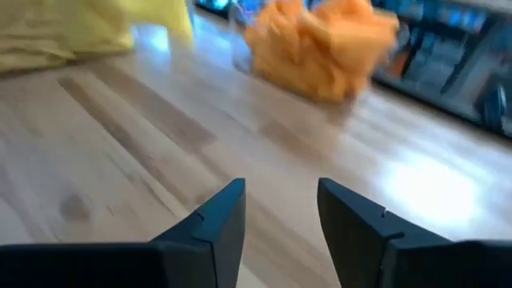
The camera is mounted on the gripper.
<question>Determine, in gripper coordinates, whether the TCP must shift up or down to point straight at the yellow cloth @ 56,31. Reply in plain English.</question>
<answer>In the tool frame, pointing straight at the yellow cloth @ 56,31 requires the gripper to move up.</answer>
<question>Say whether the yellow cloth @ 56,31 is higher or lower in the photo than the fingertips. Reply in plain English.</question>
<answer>The yellow cloth @ 56,31 is higher in the photo.</answer>
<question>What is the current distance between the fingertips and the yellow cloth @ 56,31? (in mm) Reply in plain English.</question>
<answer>Measured from the fingertips, the yellow cloth @ 56,31 is 418 millimetres away.</answer>
